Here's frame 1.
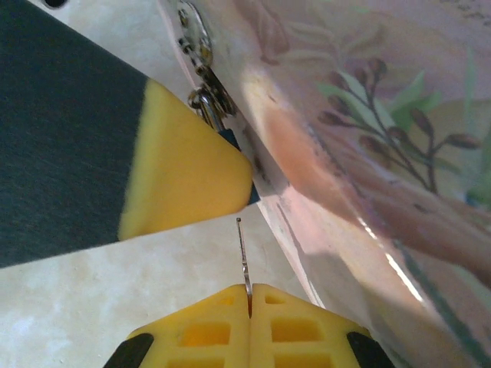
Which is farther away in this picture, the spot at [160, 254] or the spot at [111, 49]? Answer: spot at [111, 49]
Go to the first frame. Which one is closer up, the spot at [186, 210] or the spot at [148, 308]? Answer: spot at [186, 210]
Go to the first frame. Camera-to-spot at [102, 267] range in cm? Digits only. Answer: 17.8
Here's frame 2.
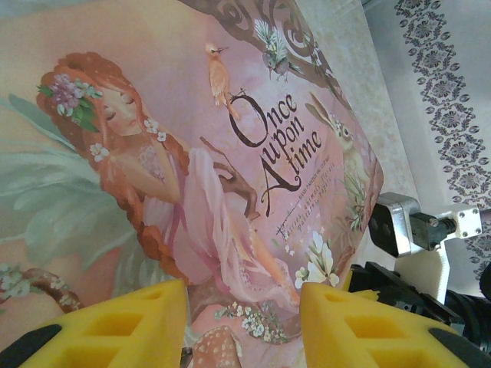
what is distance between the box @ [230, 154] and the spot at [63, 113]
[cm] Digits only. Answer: 6.8
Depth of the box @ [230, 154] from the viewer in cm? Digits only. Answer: 13.8
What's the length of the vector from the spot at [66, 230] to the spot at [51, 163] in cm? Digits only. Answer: 2.0
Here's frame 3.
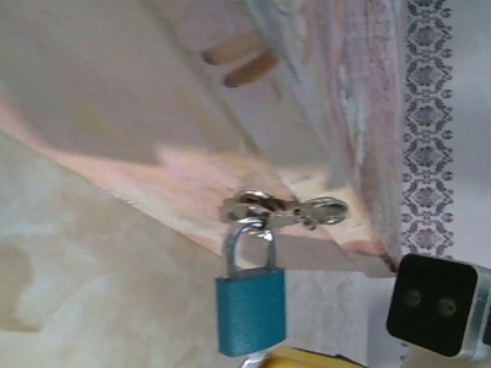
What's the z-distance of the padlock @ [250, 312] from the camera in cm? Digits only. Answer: 14.6
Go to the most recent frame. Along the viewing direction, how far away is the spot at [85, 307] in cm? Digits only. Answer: 15.6
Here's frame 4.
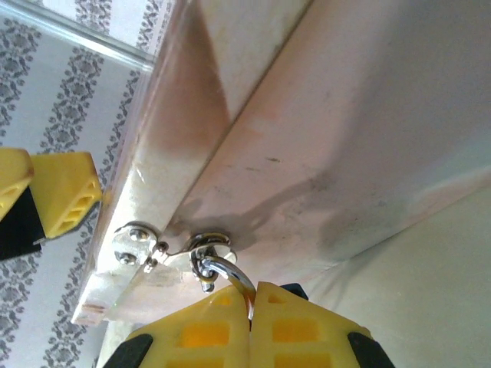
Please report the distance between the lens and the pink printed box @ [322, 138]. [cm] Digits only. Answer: 6.2
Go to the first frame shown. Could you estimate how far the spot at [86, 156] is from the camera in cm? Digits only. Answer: 6.0
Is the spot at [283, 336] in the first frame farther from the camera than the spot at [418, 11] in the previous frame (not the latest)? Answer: No.
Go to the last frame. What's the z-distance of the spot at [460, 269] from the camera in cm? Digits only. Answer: 7.9
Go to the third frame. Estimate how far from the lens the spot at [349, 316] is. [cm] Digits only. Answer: 53.3
